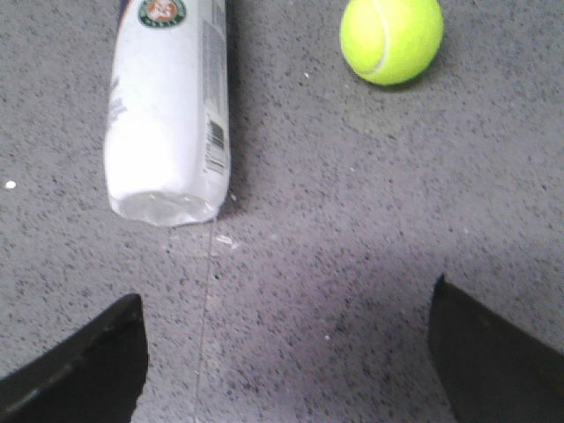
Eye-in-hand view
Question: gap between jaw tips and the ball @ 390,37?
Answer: 213 mm

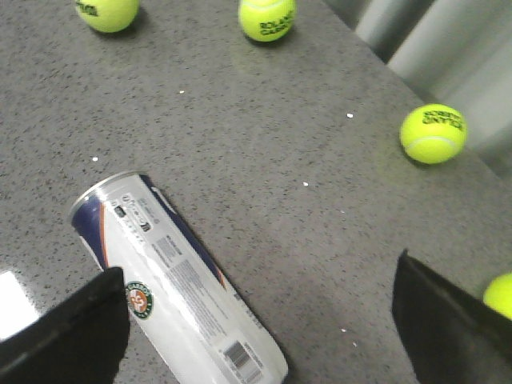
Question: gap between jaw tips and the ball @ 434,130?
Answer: 369 mm

